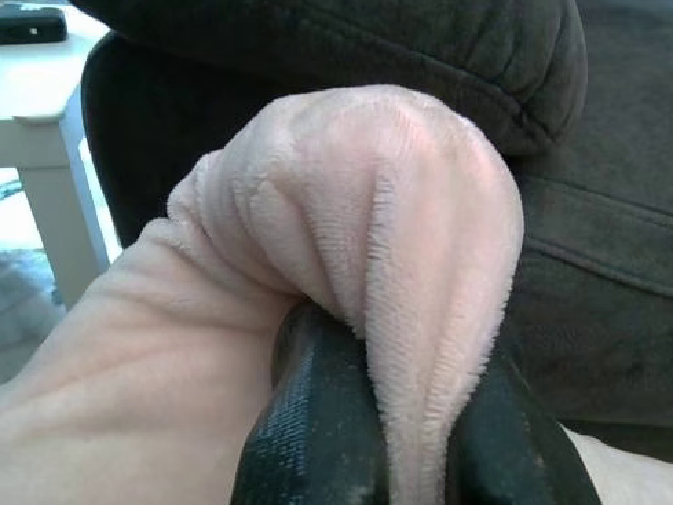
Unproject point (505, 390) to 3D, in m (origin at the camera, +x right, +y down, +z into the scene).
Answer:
(0.019, 0.016, 0.062)

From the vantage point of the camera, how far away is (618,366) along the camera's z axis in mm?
341

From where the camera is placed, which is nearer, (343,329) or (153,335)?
(343,329)

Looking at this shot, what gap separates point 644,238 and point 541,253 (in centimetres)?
5.8

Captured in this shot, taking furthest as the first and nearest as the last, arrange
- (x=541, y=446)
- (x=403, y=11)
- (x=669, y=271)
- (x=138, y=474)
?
(x=669, y=271)
(x=403, y=11)
(x=138, y=474)
(x=541, y=446)

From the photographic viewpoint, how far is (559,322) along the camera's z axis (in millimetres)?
325

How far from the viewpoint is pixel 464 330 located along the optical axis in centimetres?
6.4

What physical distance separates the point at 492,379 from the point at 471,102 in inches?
7.77

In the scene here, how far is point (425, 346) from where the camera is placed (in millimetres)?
63

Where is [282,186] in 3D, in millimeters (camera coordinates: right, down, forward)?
(-7, -9, 75)

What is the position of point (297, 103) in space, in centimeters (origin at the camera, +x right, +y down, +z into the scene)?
(-0.6, -2.3, 8.7)

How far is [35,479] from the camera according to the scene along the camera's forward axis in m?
0.105

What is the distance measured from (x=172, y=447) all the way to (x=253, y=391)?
0.062ft

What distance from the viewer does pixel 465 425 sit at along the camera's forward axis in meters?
0.059

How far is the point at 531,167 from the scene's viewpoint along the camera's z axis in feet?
1.013

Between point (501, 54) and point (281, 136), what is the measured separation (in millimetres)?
181

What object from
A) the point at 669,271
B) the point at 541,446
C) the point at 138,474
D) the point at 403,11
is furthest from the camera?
the point at 669,271

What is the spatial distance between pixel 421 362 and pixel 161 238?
7.6cm

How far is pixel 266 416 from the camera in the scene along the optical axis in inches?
2.43

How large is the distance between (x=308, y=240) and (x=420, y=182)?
1.6cm

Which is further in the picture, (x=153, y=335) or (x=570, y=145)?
(x=570, y=145)

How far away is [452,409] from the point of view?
6.1 centimetres

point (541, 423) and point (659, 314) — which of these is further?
point (659, 314)
